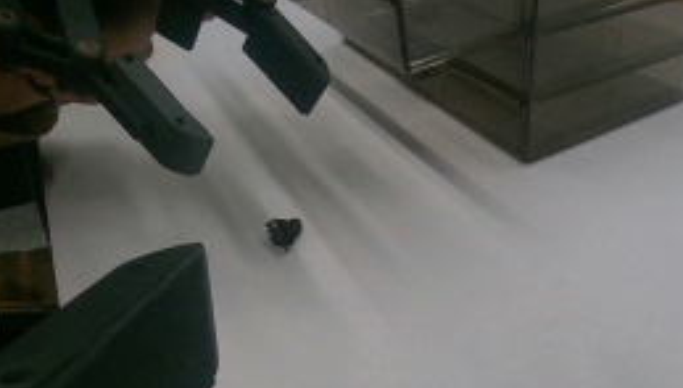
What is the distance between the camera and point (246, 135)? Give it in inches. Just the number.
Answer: 14.2
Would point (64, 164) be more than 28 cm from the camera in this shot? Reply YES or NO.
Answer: YES
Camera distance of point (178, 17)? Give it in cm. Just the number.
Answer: 25.9
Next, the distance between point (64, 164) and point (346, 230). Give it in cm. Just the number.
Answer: 18.3
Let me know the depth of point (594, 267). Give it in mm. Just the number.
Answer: 225
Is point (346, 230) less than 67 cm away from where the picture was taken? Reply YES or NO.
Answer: YES
